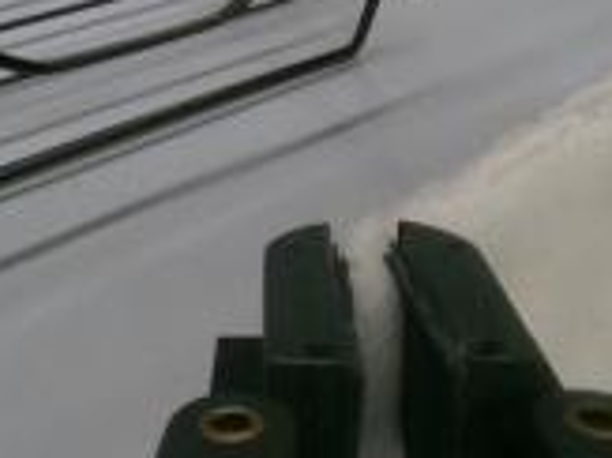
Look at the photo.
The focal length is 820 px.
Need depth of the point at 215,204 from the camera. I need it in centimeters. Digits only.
22
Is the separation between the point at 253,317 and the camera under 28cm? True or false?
true
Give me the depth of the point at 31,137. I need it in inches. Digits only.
9
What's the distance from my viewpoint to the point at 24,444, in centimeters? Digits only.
16
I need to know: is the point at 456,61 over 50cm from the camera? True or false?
false
